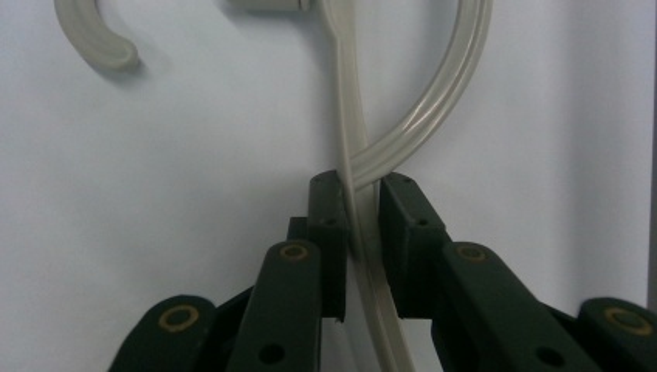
Find the distance between the spot at (144, 289) and the camera. I need it in millimeters.
=> 108
How far from the spot at (474, 103) is the spot at (575, 217)? I need it in millimeters.
=> 54
What's the z-distance of the spot at (73, 140) from the camera? I need it in millimeters.
=> 110
Can you tell how far the spot at (372, 216) is from the camera? I need it in millimeters.
=> 95
Give the depth of the spot at (575, 217) relative to the camera. I need it in millimeters.
=> 117
